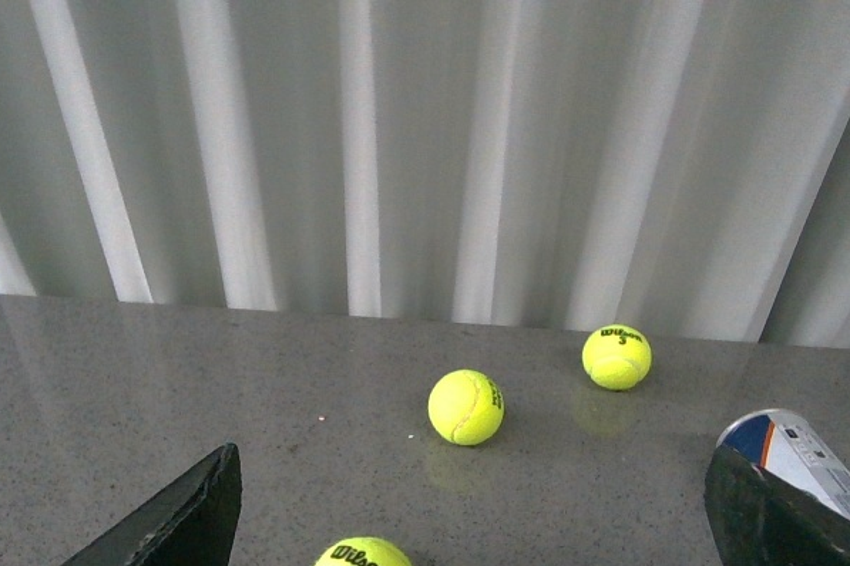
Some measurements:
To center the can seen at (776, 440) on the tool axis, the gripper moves 23.2 centimetres right and 17.1 centimetres down.
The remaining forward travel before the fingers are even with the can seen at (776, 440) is 21.8 centimetres.
